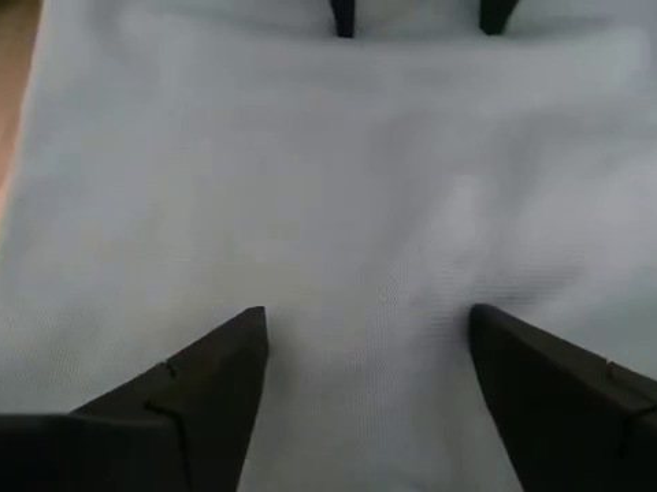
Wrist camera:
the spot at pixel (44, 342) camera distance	10cm
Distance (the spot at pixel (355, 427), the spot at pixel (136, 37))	12cm
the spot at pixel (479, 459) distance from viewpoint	10cm
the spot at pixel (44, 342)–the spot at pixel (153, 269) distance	3cm
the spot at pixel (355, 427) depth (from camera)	10cm
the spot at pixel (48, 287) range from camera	11cm
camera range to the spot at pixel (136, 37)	12cm
